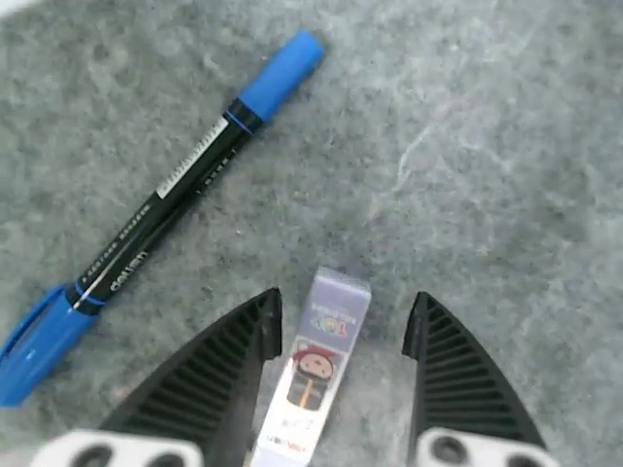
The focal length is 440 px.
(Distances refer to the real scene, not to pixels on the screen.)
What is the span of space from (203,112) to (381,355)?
0.298 feet

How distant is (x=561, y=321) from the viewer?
0.426 feet

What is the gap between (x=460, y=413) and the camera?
85mm

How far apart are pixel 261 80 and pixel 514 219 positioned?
0.082m

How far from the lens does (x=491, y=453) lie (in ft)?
0.241

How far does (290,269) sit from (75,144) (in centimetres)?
7.6

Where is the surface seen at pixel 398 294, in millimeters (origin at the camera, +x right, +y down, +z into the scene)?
(24, 18, 132)

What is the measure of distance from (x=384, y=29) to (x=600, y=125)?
0.067m

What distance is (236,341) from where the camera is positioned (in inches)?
4.25

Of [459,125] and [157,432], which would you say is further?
[459,125]

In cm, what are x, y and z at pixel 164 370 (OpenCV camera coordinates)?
(-3.4, 2.9, 9.5)

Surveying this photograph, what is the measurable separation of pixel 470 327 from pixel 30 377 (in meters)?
0.134

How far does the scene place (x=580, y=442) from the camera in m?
0.133

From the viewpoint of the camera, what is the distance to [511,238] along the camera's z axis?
0.128 m

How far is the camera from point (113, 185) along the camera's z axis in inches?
5.32

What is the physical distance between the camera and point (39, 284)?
0.458 feet

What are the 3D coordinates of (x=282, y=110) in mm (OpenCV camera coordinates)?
(-11, -36, 129)

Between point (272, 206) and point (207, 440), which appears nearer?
point (207, 440)

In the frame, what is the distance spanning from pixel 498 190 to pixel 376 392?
0.233ft

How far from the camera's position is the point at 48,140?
0.445ft
